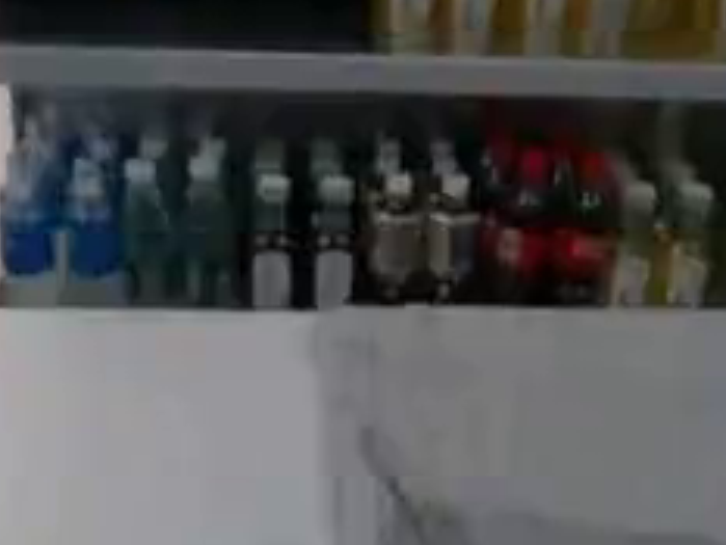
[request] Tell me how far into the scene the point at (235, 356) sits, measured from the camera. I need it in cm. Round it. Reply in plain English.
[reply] The distance between the lens and the point at (235, 356) is 39 cm.
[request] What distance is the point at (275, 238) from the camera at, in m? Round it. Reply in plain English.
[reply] In camera coordinates, the point at (275, 238) has a depth of 1.22 m.
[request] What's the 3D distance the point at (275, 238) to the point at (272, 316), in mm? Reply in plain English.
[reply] Measured point to point, the point at (275, 238) and the point at (272, 316) are 807 mm apart.
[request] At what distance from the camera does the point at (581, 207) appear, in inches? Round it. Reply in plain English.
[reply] The range from the camera to the point at (581, 207) is 48 in.
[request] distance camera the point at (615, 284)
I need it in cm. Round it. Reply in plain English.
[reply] Measured from the camera, the point at (615, 284) is 127 cm away.
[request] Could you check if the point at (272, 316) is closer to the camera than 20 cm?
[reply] nope
